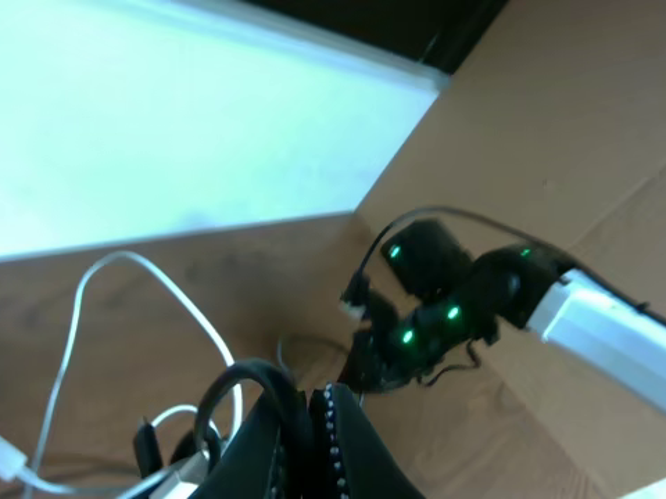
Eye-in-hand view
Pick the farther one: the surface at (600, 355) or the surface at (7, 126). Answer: The surface at (7, 126), it's more distant.
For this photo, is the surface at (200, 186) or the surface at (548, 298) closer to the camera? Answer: The surface at (548, 298) is closer to the camera.
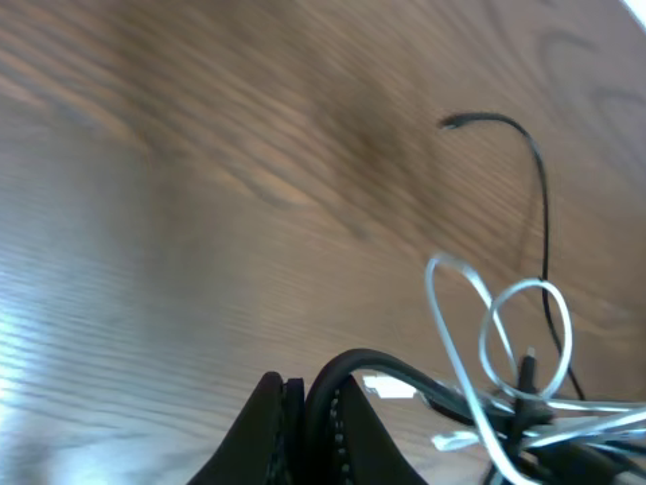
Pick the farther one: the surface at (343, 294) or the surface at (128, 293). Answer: The surface at (343, 294), it's more distant.
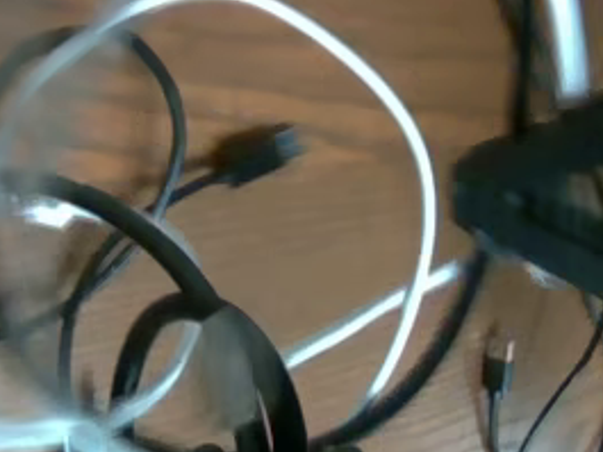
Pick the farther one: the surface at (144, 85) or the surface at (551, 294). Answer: The surface at (551, 294), it's more distant.
